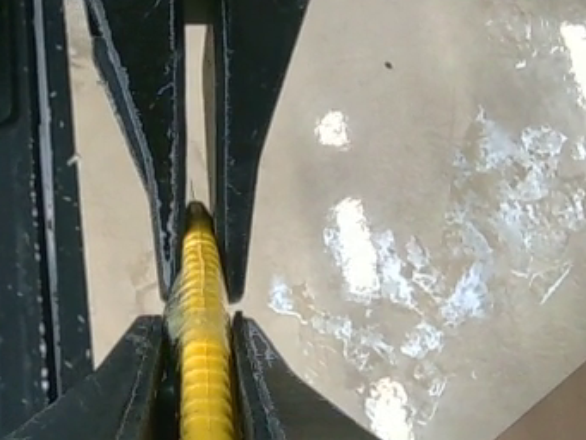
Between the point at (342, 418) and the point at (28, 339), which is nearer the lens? the point at (342, 418)
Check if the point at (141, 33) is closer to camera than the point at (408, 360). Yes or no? yes
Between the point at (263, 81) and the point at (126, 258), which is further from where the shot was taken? the point at (126, 258)
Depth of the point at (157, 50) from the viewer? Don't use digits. five inches
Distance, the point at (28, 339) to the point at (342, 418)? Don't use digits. sixteen inches
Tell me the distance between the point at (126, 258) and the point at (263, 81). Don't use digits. thirteen inches
